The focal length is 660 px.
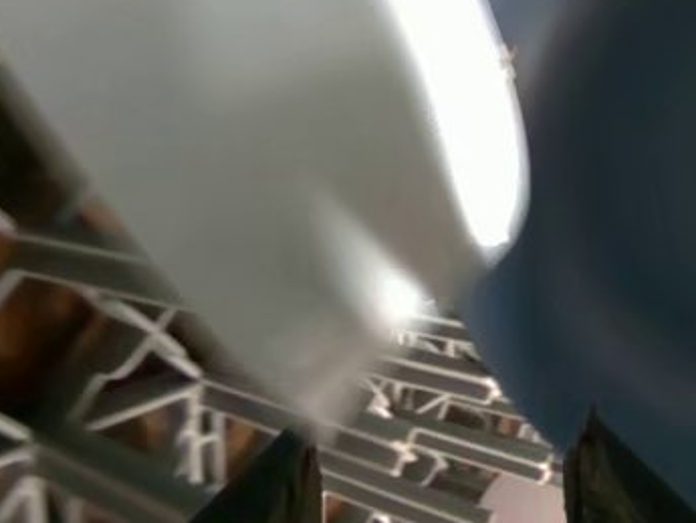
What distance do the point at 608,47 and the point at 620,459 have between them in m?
0.175

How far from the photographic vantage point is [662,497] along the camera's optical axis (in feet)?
0.216

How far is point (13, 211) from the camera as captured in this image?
0.176 meters

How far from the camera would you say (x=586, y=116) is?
219mm

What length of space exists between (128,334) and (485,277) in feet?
0.381

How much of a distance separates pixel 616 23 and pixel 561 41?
0.061ft

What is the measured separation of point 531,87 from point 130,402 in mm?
164

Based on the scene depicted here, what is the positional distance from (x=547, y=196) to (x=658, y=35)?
2.54 inches

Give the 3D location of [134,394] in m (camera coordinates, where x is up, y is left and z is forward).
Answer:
(-0.039, 0.062, 0.203)

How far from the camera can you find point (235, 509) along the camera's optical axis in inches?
2.77

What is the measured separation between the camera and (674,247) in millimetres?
201

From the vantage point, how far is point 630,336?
20.7 cm

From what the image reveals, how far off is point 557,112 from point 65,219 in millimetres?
155

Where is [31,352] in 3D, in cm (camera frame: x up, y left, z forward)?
(-2.4, 8.4, 18.8)

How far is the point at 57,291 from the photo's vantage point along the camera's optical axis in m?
0.189

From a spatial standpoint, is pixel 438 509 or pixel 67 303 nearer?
pixel 67 303

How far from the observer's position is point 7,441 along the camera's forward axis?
175mm

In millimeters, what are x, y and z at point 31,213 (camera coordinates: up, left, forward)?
(13, 80, 179)

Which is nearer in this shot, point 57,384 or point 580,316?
point 57,384

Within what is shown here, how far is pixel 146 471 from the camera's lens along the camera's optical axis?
0.162 meters
